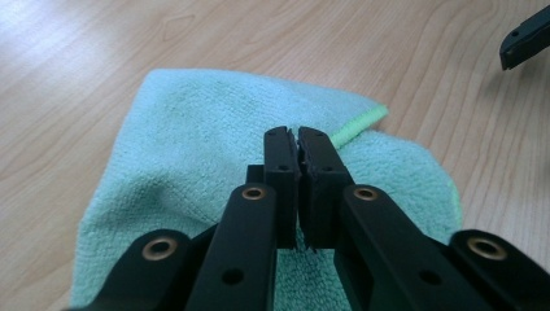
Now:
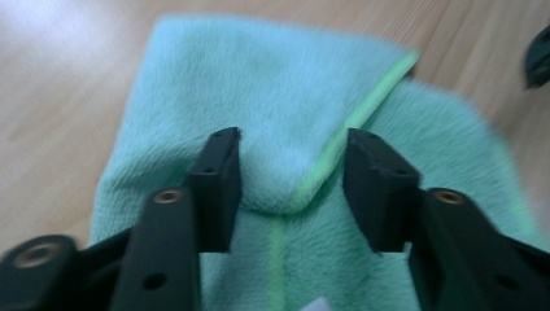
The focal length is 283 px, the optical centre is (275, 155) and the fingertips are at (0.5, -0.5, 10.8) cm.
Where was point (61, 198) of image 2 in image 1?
[43, 244]
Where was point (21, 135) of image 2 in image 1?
[4, 178]
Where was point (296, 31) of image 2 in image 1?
[273, 80]
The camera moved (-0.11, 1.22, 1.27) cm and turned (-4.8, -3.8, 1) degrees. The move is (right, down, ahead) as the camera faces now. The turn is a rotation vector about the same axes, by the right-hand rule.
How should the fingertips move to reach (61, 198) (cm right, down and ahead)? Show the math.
In image 1: (43, 244)
Lens distortion: small
Without the rotation = (43, 244) rotated by (4.8, 3.8, -1) degrees = (79, 218)
Disparity in y = 218 - 198 = 20 px
Pixels from centre = 218 - 155 = 63 px
Depth = (focal length × move down - pixels from centre × move ahead) / disparity = (283 × 1.22 - 63 × 1.27) / 20 = (345.26 - 80.01) / 20 = 265.25 / 20 = 13.3 cm
Right of the camera = (x - centre x) × depth / focal length = (61 - 275) × 13.3 / 283 = -10.1 cm
Down from the camera = (y - centre y) × depth / focal length = (198 - 155) × 13.3 / 283 = 2.0 cm
From the fingertips = (right, down, depth) - fingertips = (-10.1, 2.0, 13.3) - (0.5, -0.5, 10.8) = (-10.6, 2.5, 2.5) cm
If I closed now, would that point be between the fingertips? no
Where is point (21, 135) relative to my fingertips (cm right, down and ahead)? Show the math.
In image 1: (4, 178)
Lens distortion: small
Without the rotation = (4, 178) rotated by (4.8, 3.8, -1) degrees = (39, 158)
Disparity in y = 158 - 135 = 23 px
Pixels from centre = 158 - 155 = 3 px
Depth = (focal length × move down - pixels from centre × move ahead) / disparity = (283 × 1.22 - 3 × 1.27) / 23 = (345.26 - 3.81) / 23 = 341.45 / 23 = 14.8 cm
Right of the camera = (x - centre x) × depth / focal length = (21 - 275) × 14.8 / 283 = -13.3 cm
Down from the camera = (y - centre y) × depth / focal length = (135 - 155) × 14.8 / 283 = -1.0 cm
From the fingertips = (right, down, depth) - fingertips = (-13.3, -1.0, 14.8) - (0.5, -0.5, 10.8) = (-13.8, -0.5, 4.0) cm
If I closed now, would that point be between the fingertips? no
